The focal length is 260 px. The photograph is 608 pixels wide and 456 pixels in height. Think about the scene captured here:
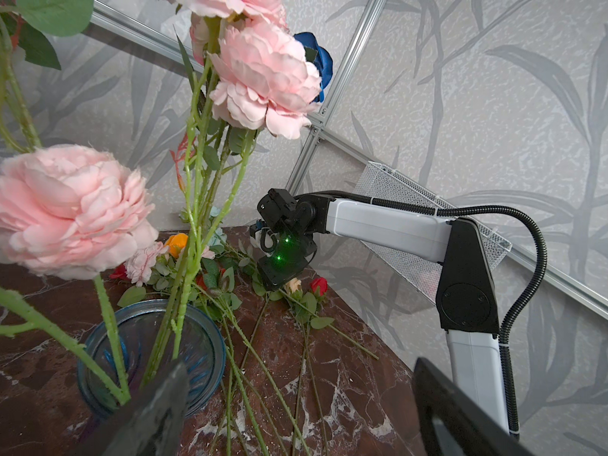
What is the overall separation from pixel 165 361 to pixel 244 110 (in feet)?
0.719

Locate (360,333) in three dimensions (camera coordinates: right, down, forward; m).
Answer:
(0.152, 0.266, 0.694)

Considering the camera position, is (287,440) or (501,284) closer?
(287,440)

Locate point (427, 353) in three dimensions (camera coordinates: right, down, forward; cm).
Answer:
(33.3, 31.6, 69.8)

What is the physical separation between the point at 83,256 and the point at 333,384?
0.518 metres

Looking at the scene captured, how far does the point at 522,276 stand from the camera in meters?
0.568

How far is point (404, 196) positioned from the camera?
681 millimetres

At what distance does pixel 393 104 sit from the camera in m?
0.723

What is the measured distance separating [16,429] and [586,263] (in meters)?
0.918

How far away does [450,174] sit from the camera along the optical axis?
64.7cm

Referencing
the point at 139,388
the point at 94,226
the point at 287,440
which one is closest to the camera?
the point at 94,226

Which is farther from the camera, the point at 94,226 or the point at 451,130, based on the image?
the point at 451,130

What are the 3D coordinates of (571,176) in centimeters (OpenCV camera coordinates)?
(53.4, -9.6, 52.0)

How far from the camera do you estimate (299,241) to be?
47.1 centimetres

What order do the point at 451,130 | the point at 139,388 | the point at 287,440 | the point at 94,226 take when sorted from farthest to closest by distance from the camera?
the point at 451,130
the point at 287,440
the point at 139,388
the point at 94,226

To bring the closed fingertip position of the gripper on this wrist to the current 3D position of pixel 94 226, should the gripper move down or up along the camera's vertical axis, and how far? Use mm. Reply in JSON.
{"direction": "up", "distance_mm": 51}

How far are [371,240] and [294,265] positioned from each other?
18.3cm

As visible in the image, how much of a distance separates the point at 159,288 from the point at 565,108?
86.6 centimetres

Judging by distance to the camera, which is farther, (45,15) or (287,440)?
(287,440)

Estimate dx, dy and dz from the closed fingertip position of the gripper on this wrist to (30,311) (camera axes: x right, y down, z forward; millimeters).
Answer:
(-135, -12, 32)

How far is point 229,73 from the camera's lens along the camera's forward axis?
15.1cm

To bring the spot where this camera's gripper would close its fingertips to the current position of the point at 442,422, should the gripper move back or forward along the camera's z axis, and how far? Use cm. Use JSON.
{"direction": "back", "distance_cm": 1.9}

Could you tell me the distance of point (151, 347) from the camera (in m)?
0.225

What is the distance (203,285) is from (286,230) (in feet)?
0.637

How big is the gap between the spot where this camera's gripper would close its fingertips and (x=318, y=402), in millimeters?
458

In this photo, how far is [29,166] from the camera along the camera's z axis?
4.65 inches

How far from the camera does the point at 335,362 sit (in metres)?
0.572
